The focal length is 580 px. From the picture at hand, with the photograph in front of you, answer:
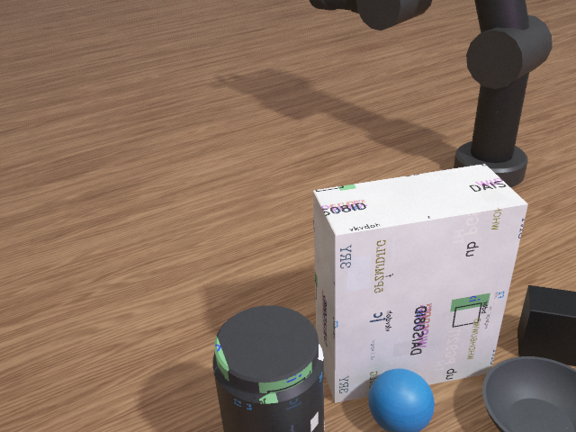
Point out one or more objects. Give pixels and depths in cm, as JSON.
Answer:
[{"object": "jar", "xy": [269, 372], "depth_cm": 40.3}, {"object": "ball", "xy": [401, 401], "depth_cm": 48.9}, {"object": "box", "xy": [559, 325], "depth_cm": 55.6}]

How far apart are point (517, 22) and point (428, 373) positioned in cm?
46.5

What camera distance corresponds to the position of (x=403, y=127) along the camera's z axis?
1.038 metres

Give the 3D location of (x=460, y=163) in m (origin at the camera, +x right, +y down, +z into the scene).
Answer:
(0.253, -0.077, 0.863)

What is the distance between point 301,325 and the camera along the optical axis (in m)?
0.440

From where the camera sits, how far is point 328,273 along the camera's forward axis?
0.485 meters

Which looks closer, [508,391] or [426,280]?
[426,280]

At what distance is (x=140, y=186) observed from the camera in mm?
907

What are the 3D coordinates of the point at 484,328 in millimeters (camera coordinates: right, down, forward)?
(179, 102, 536)

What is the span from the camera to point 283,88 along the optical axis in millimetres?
1222

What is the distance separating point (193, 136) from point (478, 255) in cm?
68.0

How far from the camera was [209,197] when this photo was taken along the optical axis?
0.870m

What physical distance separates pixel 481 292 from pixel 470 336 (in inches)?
2.04

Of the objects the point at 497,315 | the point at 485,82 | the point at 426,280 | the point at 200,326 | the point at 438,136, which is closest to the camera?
the point at 426,280

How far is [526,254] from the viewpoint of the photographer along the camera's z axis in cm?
72.6

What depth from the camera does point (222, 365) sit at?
1.348 ft

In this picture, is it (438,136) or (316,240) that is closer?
(316,240)

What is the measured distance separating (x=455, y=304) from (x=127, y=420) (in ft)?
1.058
